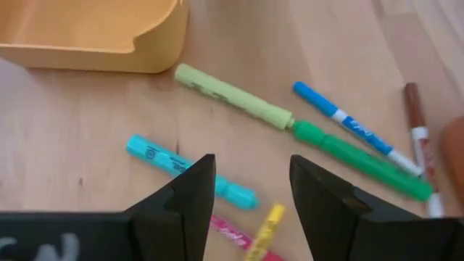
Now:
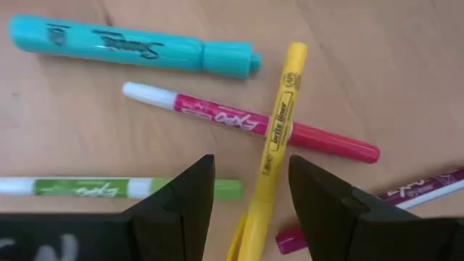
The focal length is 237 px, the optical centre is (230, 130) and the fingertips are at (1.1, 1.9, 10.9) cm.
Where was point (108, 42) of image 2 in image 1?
[175, 166]
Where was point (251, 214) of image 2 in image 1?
out of view
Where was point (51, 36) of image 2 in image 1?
[147, 153]
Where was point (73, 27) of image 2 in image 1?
[161, 152]
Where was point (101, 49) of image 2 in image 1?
[170, 169]
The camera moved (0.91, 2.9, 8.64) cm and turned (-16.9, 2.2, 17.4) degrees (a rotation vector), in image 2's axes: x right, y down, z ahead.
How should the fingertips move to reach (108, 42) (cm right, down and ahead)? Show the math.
In image 1: (175, 166)
Lens distortion: small
With the camera's turn undone = (175, 166) rotated by (16.9, -2.2, -17.4) degrees = (169, 113)
Parallax in y = 113 - 42 = 71 px
Pixels from centre = 113 - 130 = -17 px
Depth = (focal length * move down - pixels from centre * move ahead) / parallax = (237 * 2.9 - (-17) * 8.64) / 71 = (687.3 - (-146.88)) / 71 = 834.18 / 71 = 11.7 cm
Right of the camera = (x - centre x) * depth / focal length = (108 - 230) * 11.7 / 237 = -6.0 cm
Down from the camera = (y - centre y) * depth / focal length = (42 - 130) * 11.7 / 237 = -4.3 cm
From the fingertips = (right, down, depth) - fingertips = (-6.0, -4.3, 11.7) - (1.1, 1.9, 10.9) = (-7.1, -6.2, 0.8) cm
Between the fingers? no
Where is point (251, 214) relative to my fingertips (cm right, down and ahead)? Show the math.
In image 1: out of view, so can't triangulate
Depth ≈ 11.5 cm
Right of the camera = (x - centre x) * depth / focal length = (251 - 230) * 11.5 / 237 = 1.0 cm
Down from the camera = (y - centre y) * depth / focal length = (214 - 130) * 11.5 / 237 = 4.1 cm
From the fingertips = (right, down, depth) - fingertips = (1.0, 4.1, 11.5) - (1.1, 1.9, 10.9) = (-0.1, 2.2, 0.6) cm
Between the fingers? no
